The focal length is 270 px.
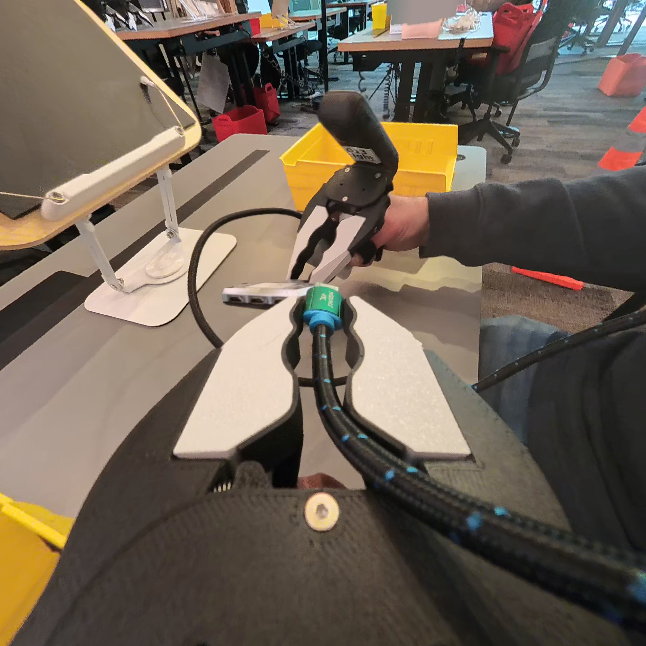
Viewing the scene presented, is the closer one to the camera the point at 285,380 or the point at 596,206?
the point at 285,380

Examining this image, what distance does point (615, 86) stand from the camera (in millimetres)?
2926

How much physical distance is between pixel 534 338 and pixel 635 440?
0.552ft

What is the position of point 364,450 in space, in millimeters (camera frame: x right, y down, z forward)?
(9, 29, 62)

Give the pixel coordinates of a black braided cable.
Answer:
[403, 465]

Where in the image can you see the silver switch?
(261, 292)

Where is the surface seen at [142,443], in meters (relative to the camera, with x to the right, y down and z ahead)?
(-0.043, 0.028, 0.064)

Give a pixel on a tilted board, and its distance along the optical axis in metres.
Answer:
(69, 120), 0.302 metres

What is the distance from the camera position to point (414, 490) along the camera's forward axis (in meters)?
0.052

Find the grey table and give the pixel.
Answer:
[69,384]

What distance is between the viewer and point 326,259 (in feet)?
0.933

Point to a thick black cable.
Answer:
(192, 274)

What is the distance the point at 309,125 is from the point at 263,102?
56.7 cm

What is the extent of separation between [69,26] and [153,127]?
13.7 centimetres

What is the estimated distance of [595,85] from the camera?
326.8 centimetres

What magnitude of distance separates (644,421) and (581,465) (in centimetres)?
5.9

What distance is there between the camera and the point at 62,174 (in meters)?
0.282

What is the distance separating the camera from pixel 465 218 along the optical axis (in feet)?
1.036

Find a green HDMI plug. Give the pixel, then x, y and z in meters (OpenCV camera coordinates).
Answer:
[321, 300], at (-0.001, -0.010, 0.125)

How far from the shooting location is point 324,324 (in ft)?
0.387

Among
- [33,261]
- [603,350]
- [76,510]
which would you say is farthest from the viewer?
[33,261]

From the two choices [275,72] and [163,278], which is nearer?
[163,278]

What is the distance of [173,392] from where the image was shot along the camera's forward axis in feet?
0.255
